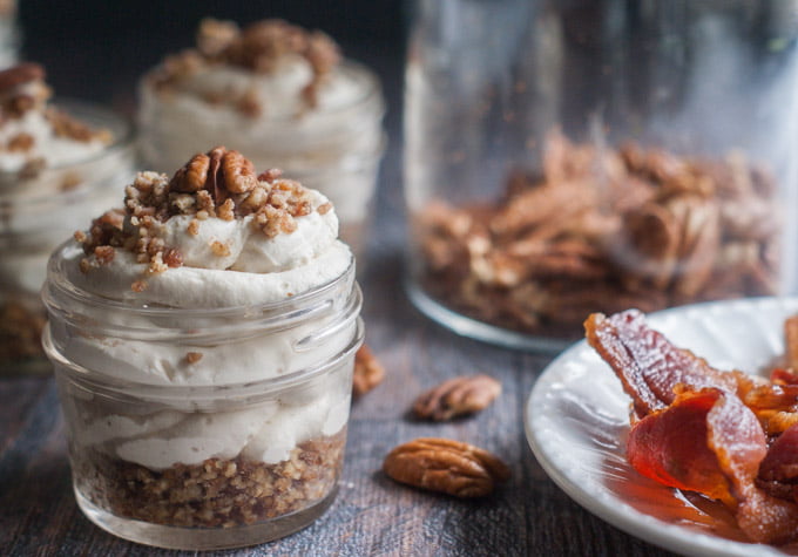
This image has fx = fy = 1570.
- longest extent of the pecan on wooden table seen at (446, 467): 0.029 metres.
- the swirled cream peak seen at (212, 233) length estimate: 0.055 metres.
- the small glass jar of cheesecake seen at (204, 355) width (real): 0.066 metres.
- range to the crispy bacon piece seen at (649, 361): 0.358 metres.
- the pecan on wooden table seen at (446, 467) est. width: 0.012 metres.
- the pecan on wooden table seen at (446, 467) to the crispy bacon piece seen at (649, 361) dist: 0.053 metres.
